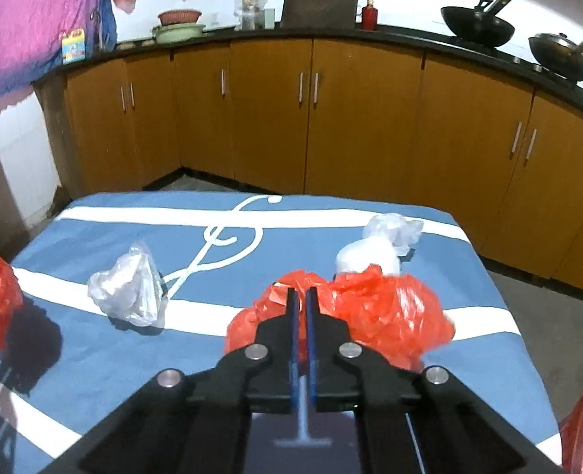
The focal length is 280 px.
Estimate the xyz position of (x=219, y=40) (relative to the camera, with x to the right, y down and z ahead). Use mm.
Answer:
(-311, -822, 939)

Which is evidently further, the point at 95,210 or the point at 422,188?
the point at 422,188

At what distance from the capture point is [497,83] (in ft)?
1.899

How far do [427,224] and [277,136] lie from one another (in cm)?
90.1

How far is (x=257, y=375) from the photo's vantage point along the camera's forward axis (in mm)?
73

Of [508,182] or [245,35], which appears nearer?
[508,182]

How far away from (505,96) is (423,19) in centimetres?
71.1

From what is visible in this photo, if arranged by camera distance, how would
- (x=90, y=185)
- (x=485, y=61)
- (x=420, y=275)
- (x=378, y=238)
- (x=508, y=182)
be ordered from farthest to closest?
(x=90, y=185) → (x=508, y=182) → (x=485, y=61) → (x=420, y=275) → (x=378, y=238)

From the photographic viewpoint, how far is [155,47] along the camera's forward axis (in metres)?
0.987

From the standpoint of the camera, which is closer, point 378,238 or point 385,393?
point 385,393

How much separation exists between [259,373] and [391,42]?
0.942m

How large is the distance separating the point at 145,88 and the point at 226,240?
1.220 metres

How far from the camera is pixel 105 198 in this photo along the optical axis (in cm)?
34.3

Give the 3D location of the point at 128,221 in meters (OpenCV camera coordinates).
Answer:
(-0.198, -0.018, 0.300)

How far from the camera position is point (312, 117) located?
3.151 ft

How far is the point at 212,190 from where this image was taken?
1.410m

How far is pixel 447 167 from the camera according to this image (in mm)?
819

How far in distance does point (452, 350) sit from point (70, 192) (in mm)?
1742

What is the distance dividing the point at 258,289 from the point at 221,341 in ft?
0.186

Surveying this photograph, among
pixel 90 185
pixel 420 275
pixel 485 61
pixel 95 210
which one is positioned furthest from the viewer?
pixel 90 185

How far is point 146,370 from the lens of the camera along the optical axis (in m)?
0.160

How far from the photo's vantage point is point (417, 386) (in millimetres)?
67

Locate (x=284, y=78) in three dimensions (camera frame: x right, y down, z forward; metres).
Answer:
(-0.031, -0.586, 0.922)
